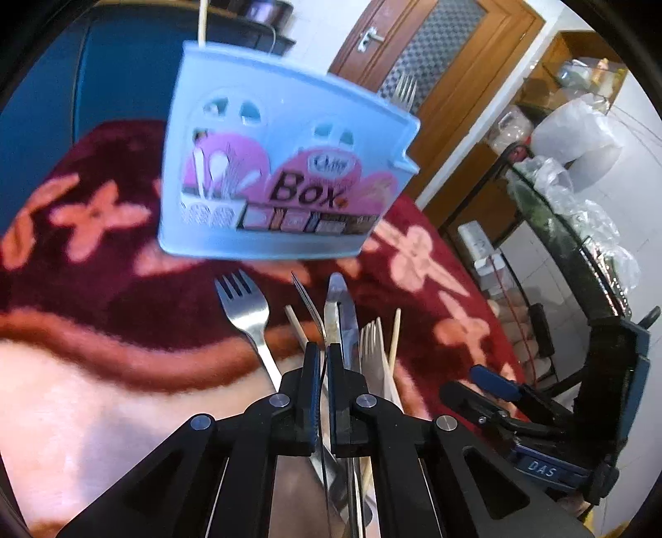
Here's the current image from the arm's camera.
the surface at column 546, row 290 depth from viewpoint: 20 in.
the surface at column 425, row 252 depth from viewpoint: 13 in.
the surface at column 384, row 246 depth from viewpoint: 11 in.
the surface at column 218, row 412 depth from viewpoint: 4 in.
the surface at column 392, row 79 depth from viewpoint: 41 in.
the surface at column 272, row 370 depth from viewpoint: 5 in.
